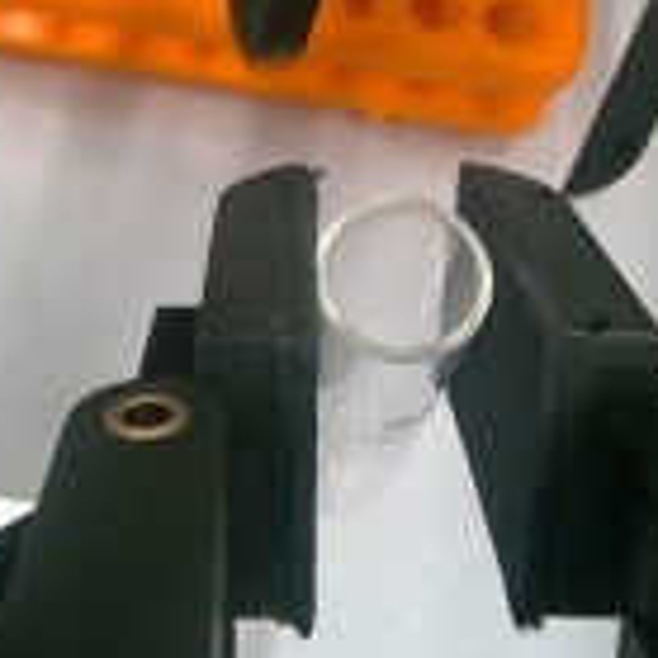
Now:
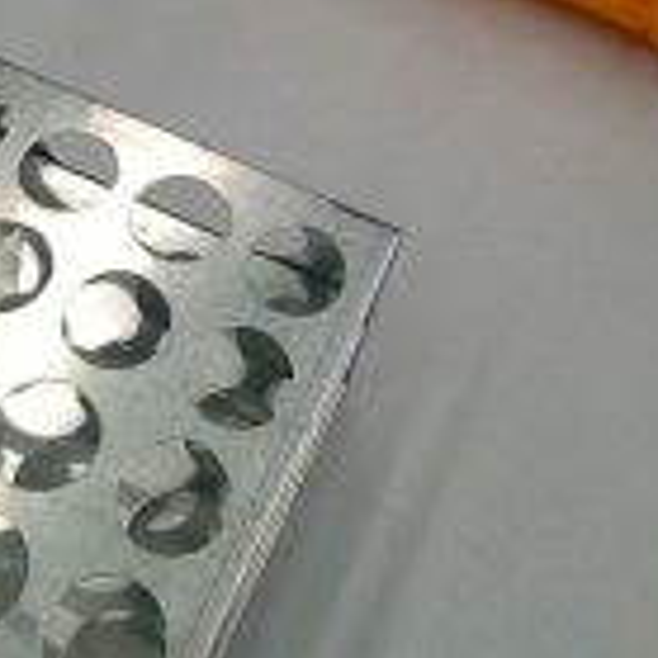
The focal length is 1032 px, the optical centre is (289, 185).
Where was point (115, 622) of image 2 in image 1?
out of view
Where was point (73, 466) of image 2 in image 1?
out of view
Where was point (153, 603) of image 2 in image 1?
out of view
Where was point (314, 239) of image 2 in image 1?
hidden
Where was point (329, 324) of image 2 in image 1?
hidden
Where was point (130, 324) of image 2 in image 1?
out of view
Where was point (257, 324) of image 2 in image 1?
out of view
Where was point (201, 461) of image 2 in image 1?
out of view
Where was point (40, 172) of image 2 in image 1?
out of view
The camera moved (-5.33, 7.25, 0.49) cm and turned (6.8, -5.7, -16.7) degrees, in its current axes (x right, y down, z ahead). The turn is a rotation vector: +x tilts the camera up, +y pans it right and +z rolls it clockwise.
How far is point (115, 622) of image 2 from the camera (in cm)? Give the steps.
Match in image 1: out of view, so can't triangulate
Depth by eye: about 15.3 cm
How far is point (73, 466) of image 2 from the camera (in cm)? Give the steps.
Match in image 1: out of view, so can't triangulate
Depth by eye: about 16.5 cm
